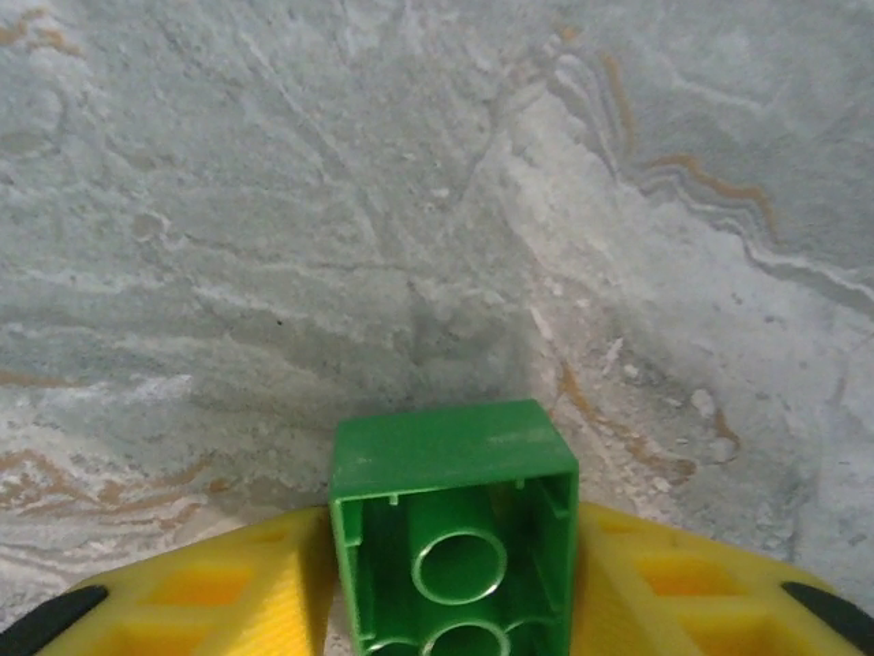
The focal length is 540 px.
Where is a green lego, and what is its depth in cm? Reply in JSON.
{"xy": [454, 502], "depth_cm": 7.7}
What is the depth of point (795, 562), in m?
0.110
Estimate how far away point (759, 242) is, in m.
0.085
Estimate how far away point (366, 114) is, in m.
0.072
